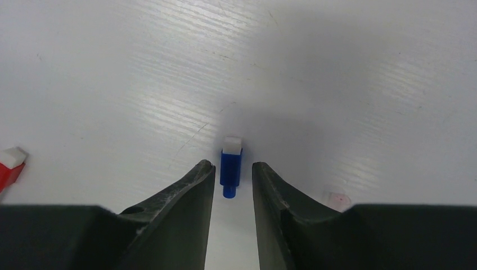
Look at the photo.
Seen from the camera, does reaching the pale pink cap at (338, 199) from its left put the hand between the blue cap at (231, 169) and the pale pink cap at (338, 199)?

Yes

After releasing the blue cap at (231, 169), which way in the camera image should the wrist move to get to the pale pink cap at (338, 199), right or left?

Right

